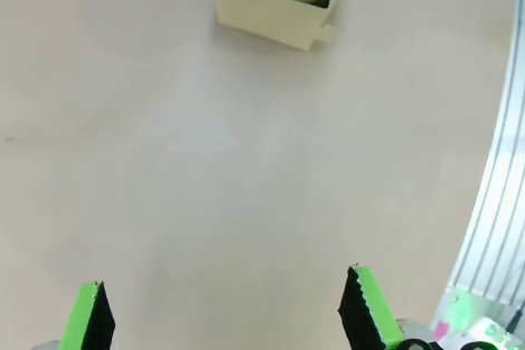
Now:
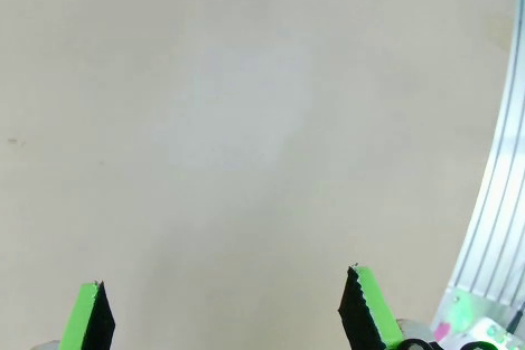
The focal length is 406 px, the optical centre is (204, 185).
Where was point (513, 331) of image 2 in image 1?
[512, 331]
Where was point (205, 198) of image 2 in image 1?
[204, 197]
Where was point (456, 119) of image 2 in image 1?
[455, 118]
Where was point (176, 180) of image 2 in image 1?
[174, 179]
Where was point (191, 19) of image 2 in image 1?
[190, 18]
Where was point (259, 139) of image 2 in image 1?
[258, 138]
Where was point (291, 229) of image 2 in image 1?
[290, 229]
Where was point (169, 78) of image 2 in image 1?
[168, 77]
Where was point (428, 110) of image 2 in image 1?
[427, 109]
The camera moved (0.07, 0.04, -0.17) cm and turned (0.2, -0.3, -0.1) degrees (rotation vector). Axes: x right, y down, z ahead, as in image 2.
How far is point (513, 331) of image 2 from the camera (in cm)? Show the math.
In image 1: (512, 331)
Lens distortion: too large to triangulate
Depth by eye ~ 41.7 cm
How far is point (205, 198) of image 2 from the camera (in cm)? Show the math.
In image 1: (204, 197)
Lens distortion: small
Corrected for the turn = (204, 197) rotated by (-0.2, 0.3, 0.1) degrees = (206, 198)
Disparity in x = 206 - 205 = 1 px, too small to triangulate
Depth by eye ~ 34.9 cm
